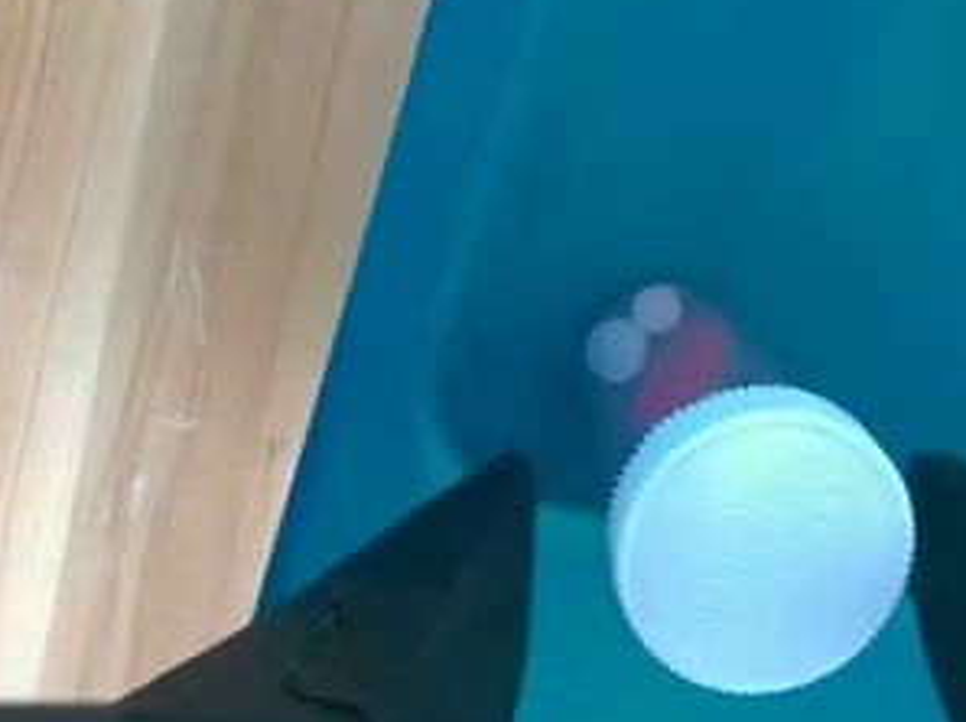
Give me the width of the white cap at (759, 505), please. about 2.5 cm
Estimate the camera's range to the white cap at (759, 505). about 8.7 cm
